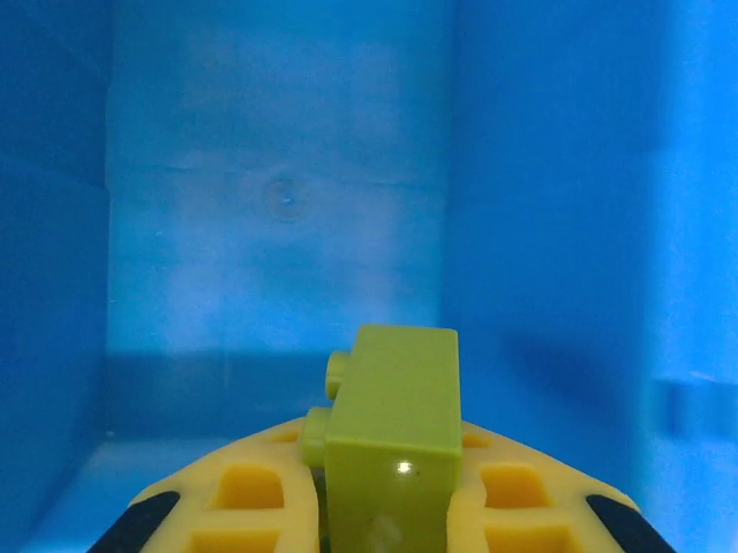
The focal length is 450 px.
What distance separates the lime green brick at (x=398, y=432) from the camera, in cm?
Estimated at 6.3 centimeters.
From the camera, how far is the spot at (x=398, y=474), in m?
I'd say 0.062 meters.
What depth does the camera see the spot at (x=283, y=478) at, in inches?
Depth: 2.7 inches.
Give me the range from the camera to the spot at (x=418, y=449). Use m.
About 0.061 meters from the camera.
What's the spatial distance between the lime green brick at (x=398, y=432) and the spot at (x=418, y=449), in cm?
My estimate is 0.4 centimeters.
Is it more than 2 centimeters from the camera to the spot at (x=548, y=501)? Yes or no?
Yes
